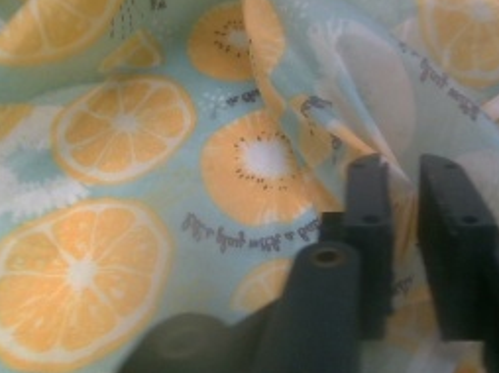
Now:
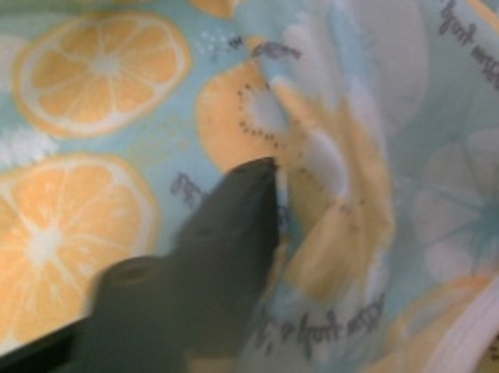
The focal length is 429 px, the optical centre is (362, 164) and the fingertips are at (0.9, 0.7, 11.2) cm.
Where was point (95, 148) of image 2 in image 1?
[119, 193]
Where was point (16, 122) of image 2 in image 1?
[54, 172]
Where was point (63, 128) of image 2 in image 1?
[92, 176]
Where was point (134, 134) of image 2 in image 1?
[151, 181]
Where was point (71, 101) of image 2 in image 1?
[98, 153]
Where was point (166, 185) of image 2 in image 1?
[178, 223]
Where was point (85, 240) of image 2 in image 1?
[116, 269]
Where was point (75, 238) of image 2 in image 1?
[108, 268]
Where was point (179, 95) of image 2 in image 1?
[187, 147]
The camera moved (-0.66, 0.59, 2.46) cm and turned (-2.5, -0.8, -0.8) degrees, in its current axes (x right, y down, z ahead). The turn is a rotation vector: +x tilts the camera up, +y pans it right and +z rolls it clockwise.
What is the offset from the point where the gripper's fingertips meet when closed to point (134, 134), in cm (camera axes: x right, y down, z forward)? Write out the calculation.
Match in image 1: (151, 181)
Lens distortion: small
Corrected for the turn = (151, 181) rotated by (2.5, 0.8, 0.8) degrees = (158, 159)
Shift in y = 159 - 134 = 25 px
Pixels from centre = 159 - 164 = -5 px
Depth = (focal length × move down - pixels from centre × move ahead) / shift = (429 × 0.59 - (-5) × 2.46) / 25 = (253.11 - (-12.3)) / 25 = 265.41 / 25 = 10.6 cm
Right of the camera = (x - centre x) × depth / focal length = (134 - 362) × 10.6 / 429 = -5.6 cm
Down from the camera = (y - centre y) × depth / focal length = (134 - 164) × 10.6 / 429 = -0.7 cm
From the fingertips = (right, down, depth) - fingertips = (-5.6, -0.7, 10.6) - (0.9, 0.7, 11.2) = (-6.5, -1.4, -0.6) cm
Would closing now pinch that exact spot? no
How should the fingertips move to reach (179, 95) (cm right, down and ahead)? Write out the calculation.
Match in image 1: (187, 147)
Lens distortion: small
Corrected for the turn = (187, 147) rotated by (2.5, 0.8, 0.8) degrees = (194, 126)
Shift in y = 126 - 95 = 31 px
Pixels from centre = 126 - 164 = -38 px
Depth = (focal length × move down - pixels from centre × move ahead) / shift = (429 × 0.59 - (-38) × 2.46) / 31 = (253.11 - (-93.48)) / 31 = 346.59 / 31 = 11.2 cm
Right of the camera = (x - centre x) × depth / focal length = (179 - 362) × 11.2 / 429 = -4.8 cm
Down from the camera = (y - centre y) × depth / focal length = (95 - 164) × 11.2 / 429 = -1.8 cm
From the fingertips = (right, down, depth) - fingertips = (-4.8, -1.8, 11.2) - (0.9, 0.7, 11.2) = (-5.7, -2.5, 0.0) cm
Would closing now pinch that exact spot? no
